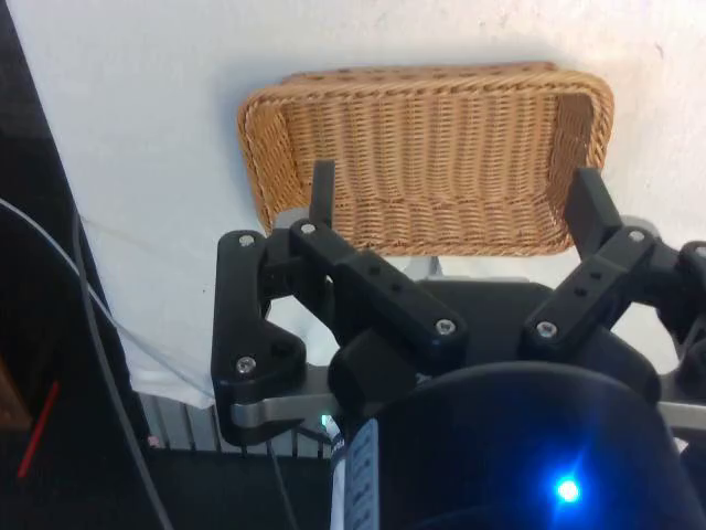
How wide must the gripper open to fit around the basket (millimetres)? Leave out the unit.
179
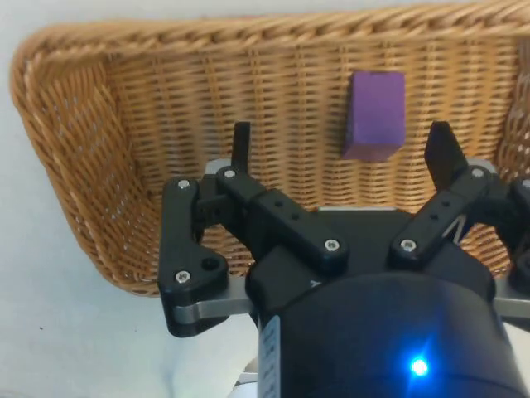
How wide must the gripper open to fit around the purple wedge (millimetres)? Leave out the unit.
32
